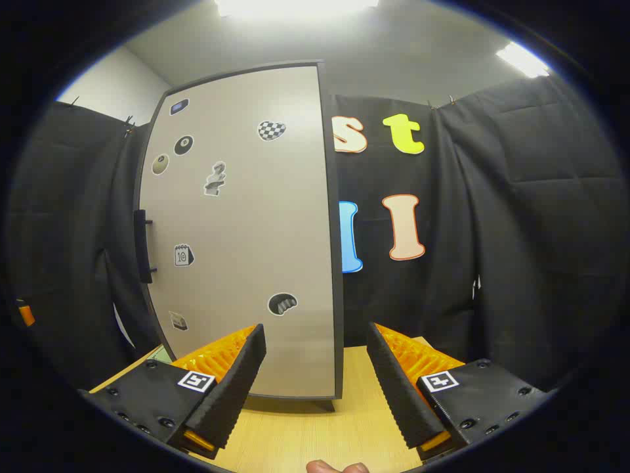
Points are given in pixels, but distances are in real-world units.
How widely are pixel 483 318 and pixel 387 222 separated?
2.175 ft

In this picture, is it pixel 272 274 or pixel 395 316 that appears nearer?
pixel 272 274

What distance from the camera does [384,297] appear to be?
0.92 metres

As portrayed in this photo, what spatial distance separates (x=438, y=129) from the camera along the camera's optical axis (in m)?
0.78

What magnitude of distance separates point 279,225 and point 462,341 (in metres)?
1.03

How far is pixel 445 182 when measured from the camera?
78.8cm

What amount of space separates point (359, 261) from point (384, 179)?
1.540 ft

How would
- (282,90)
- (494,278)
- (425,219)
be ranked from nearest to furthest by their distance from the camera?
(282,90), (494,278), (425,219)

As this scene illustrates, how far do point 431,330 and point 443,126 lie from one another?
114.0 centimetres

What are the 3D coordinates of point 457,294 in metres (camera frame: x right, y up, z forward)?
(0.644, -0.293, 0.750)

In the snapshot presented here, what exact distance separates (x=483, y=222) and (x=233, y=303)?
2.884 feet

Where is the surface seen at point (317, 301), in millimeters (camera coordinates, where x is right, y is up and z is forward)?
(5, -117, 316)

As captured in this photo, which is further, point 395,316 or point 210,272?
point 395,316

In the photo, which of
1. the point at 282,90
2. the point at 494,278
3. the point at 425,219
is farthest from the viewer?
the point at 425,219

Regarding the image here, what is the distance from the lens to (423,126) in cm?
83.5

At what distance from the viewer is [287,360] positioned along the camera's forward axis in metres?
0.33

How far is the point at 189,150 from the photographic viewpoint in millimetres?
298

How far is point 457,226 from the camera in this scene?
0.77m

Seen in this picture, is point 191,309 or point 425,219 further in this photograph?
point 425,219

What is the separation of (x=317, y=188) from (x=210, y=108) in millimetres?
289

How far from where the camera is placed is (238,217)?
0.31 meters

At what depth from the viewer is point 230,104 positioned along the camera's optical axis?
29.5cm

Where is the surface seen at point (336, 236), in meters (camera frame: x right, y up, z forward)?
(0.032, 0.001, 0.308)
